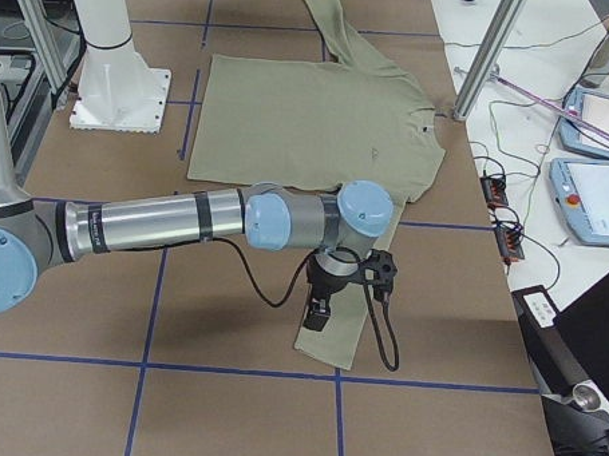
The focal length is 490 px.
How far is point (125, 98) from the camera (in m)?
1.410
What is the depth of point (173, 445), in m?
0.934
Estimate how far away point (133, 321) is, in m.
1.077
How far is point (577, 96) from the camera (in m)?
1.622
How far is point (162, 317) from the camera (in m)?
1.084
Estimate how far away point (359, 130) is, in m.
1.417
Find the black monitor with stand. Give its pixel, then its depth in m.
(600, 367), 0.926 m
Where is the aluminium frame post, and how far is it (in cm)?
(461, 103), 138.1 cm
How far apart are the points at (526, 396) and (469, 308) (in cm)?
20.4
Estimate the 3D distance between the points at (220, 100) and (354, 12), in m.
0.673
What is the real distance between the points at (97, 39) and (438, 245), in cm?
98.7
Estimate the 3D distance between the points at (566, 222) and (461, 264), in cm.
41.3
